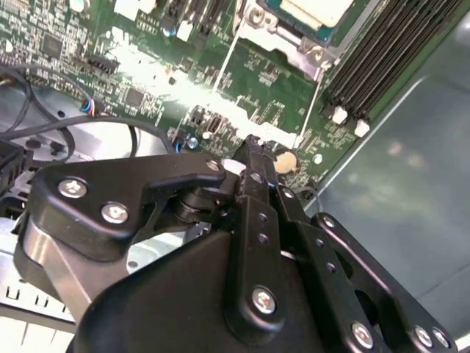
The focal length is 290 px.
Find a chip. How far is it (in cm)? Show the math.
Location: (53, 44)
Endpoints: (49, 55), (55, 37)
Apparent span = √((55 − 49)² + (55 − 37)²) = 19 px
Actual span ≈ 1.2 cm
Distance from the camera = focal length × actual span ÷ apparent span = 290 × 1.2 ÷ 19 = 18.3 cm
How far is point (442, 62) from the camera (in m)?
0.18
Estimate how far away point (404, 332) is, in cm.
7.8
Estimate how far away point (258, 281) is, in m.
0.07
